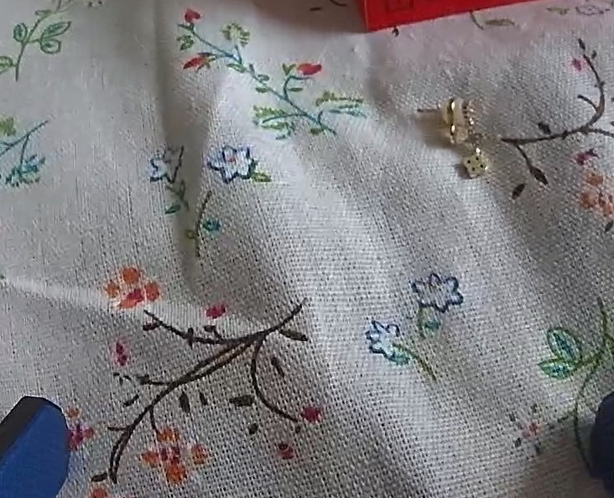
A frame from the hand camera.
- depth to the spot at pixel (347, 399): 0.106 meters
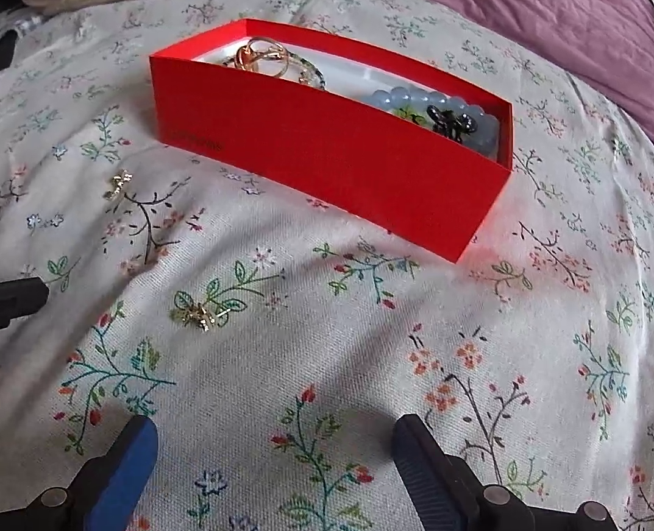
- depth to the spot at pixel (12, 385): 0.097 meters
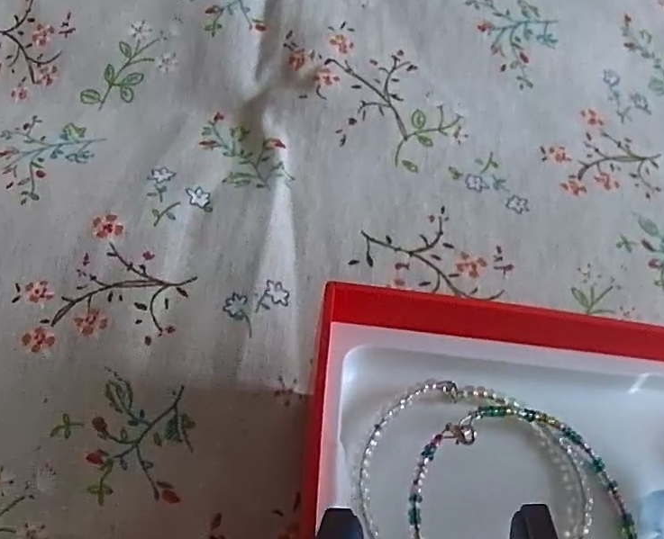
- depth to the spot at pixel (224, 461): 0.186 meters
